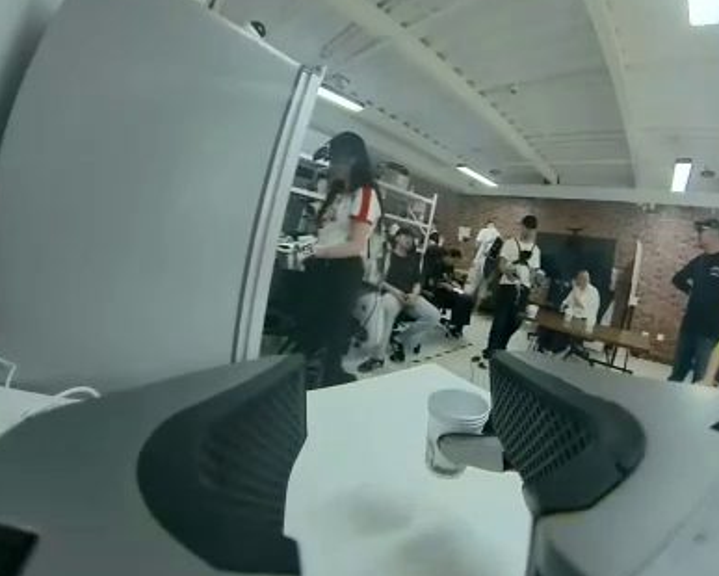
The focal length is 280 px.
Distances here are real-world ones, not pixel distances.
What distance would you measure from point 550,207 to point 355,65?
13.786ft

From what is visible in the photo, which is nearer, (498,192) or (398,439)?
(398,439)

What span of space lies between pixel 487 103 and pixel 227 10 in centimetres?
298.4

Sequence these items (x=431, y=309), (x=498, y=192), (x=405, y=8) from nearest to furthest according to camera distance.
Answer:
(x=405, y=8) < (x=431, y=309) < (x=498, y=192)

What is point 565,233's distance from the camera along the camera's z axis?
3.653 metres

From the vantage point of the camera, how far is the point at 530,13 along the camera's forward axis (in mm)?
1103

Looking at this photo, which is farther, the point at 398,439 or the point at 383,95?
the point at 383,95

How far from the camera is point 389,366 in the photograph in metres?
2.538

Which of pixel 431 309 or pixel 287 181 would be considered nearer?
pixel 287 181

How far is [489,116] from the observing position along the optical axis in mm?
2555

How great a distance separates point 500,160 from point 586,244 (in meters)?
2.055

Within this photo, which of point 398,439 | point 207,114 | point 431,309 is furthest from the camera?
point 431,309

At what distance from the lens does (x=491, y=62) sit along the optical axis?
178.5 centimetres

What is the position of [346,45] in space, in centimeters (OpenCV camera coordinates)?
(-21.2, -233.3, 210.0)

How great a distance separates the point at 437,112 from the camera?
10.059ft

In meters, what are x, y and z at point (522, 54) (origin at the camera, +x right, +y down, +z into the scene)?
(1.346, -1.894, 1.547)

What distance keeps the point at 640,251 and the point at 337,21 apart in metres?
4.331

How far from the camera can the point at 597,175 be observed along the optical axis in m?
3.349

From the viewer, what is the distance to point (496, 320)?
111.08 inches

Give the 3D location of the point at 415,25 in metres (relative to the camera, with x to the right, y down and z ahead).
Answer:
(0.336, -1.799, 1.365)

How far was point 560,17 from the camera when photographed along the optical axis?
102.1 centimetres

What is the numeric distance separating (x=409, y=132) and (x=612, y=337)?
377.6 centimetres

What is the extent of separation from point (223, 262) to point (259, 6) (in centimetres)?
275.1
